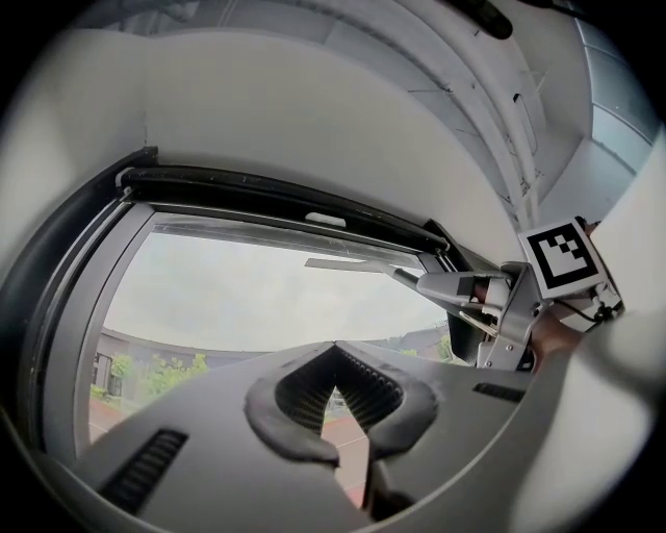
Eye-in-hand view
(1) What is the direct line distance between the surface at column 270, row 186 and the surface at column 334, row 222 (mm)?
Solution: Close to 129 mm.
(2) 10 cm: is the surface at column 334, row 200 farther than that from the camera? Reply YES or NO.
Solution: YES
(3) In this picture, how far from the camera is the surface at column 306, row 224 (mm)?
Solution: Depth: 273 mm.
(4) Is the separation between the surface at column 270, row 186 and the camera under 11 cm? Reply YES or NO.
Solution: NO
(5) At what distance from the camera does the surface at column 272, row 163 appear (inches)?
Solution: 12.0 in, roughly.
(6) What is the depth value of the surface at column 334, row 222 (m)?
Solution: That's 0.284 m.
